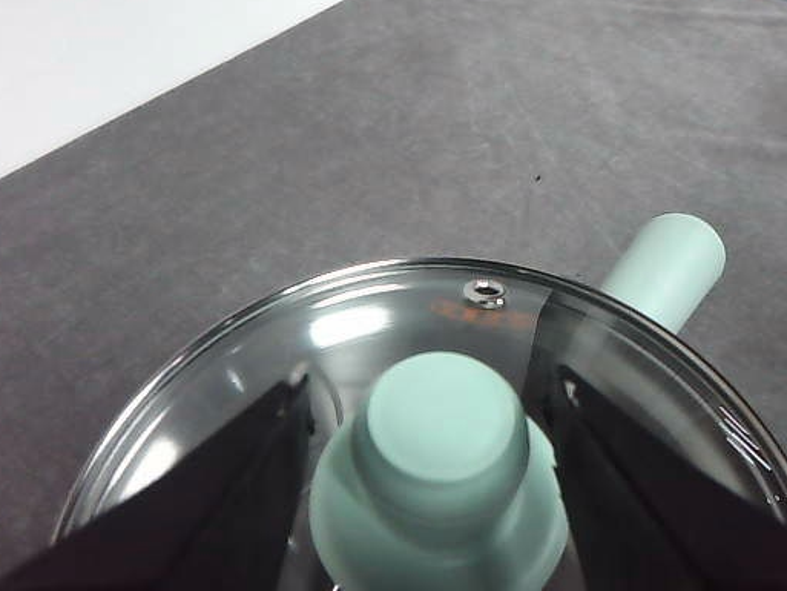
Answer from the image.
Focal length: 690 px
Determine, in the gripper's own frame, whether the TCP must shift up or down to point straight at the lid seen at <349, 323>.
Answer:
down
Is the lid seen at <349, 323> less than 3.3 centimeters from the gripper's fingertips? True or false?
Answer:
false
